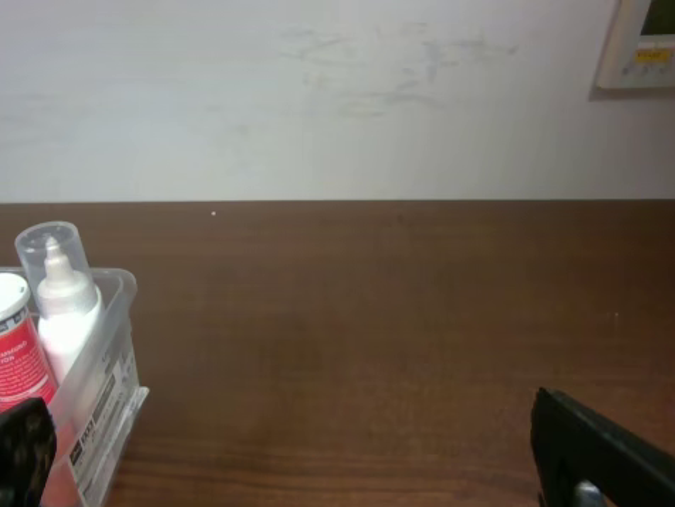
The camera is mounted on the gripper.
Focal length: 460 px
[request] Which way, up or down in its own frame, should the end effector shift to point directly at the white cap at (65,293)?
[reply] down
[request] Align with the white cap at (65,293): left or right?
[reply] left
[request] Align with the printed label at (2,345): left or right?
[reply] left
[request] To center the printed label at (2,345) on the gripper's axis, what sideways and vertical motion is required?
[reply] 4.8 inches to the left; 2.0 inches down
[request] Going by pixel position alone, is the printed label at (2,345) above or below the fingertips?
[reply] above
